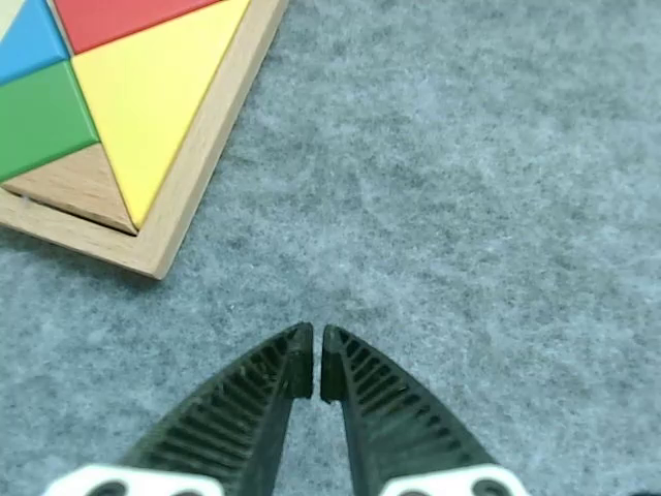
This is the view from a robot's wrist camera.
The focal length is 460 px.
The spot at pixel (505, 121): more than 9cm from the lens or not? yes
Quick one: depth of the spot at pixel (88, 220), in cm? 14.6cm
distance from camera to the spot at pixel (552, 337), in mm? 143mm
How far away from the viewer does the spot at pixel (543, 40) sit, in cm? 17.2cm
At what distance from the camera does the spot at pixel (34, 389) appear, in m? 0.140m
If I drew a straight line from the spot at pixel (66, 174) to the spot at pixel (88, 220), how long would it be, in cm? 1.6cm
